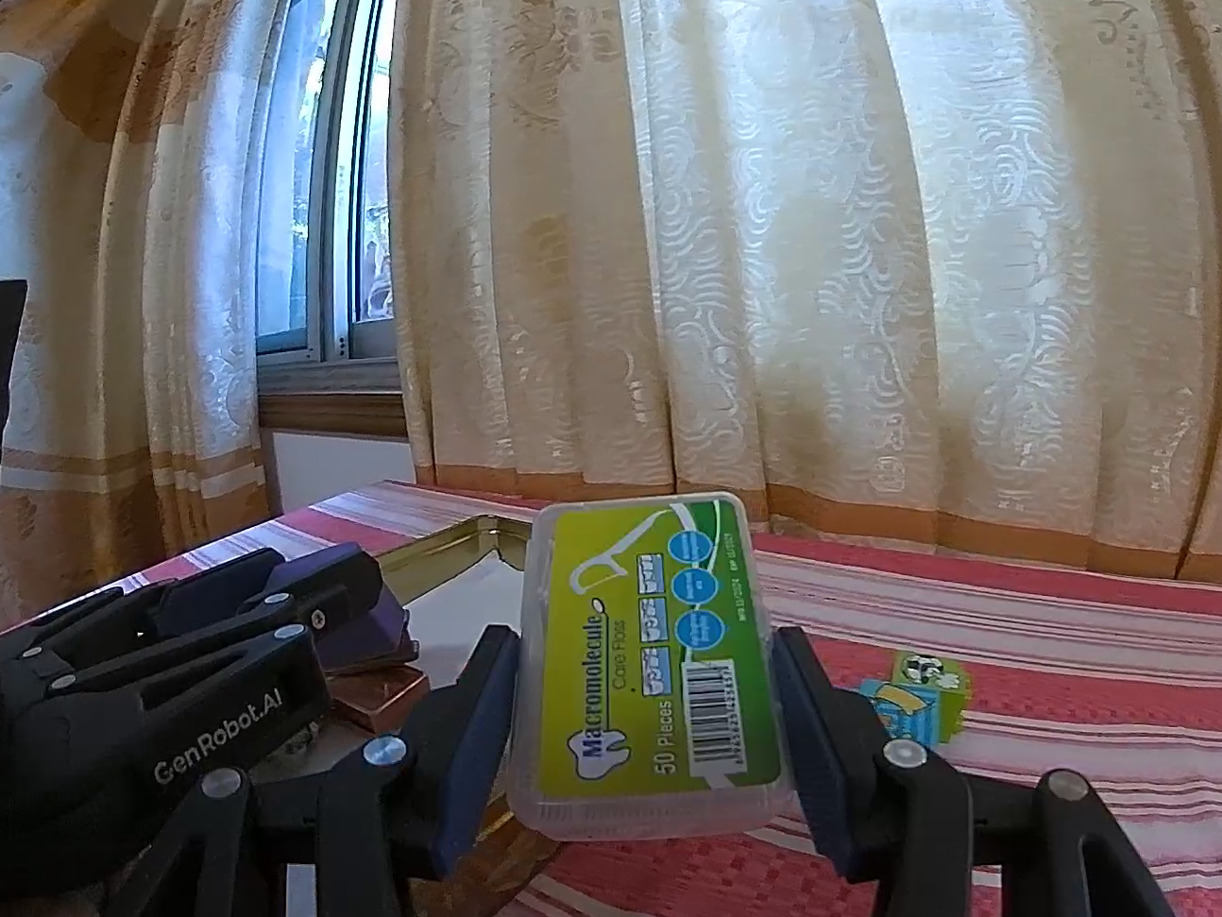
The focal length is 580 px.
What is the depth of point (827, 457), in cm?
49.2
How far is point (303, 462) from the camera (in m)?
0.86
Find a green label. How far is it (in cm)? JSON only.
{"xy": [657, 688], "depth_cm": 10.4}
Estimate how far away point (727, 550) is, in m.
0.12
